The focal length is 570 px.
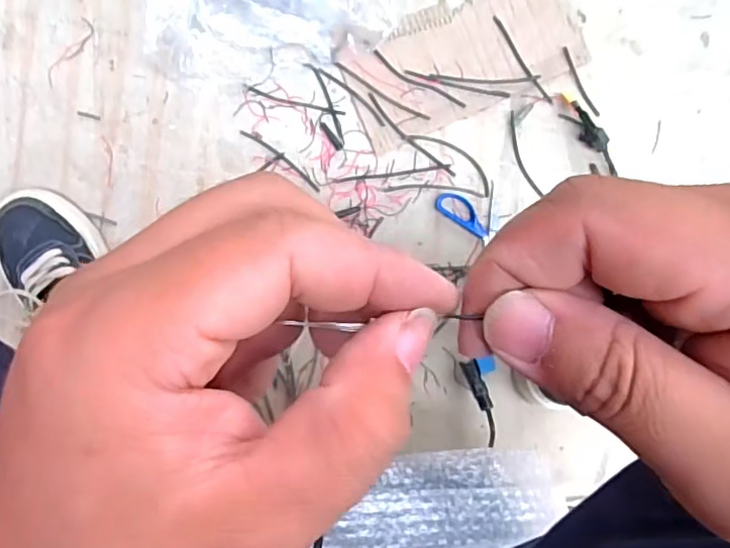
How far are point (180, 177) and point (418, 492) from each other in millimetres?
432

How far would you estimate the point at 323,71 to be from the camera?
26.38 inches

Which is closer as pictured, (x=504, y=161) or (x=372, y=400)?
(x=372, y=400)

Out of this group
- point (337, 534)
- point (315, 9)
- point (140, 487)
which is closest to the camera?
point (140, 487)

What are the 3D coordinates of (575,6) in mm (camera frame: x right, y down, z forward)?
(263, -336, 710)

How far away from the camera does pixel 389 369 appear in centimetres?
12.0

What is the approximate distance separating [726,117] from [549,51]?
0.849 feet

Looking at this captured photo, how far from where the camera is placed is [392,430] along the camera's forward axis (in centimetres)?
11.8

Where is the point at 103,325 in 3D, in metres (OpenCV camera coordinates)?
(-0.046, 0.009, 0.100)

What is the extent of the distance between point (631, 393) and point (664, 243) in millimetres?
31

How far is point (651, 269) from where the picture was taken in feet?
0.374

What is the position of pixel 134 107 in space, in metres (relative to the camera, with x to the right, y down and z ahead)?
(-0.265, -0.192, 0.648)

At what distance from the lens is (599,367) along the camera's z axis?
0.121 m

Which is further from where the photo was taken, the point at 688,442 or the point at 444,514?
the point at 444,514

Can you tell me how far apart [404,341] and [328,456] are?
0.029 metres

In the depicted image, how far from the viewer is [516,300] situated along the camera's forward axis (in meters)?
0.127

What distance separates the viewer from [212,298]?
103 millimetres

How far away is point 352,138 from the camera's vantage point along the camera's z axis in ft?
2.235

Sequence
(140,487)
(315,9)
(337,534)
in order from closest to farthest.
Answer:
(140,487) → (337,534) → (315,9)

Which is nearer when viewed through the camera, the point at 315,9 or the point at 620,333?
the point at 620,333

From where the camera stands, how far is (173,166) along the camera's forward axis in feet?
2.169

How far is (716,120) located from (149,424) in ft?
2.784

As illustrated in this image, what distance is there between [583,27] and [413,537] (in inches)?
24.49
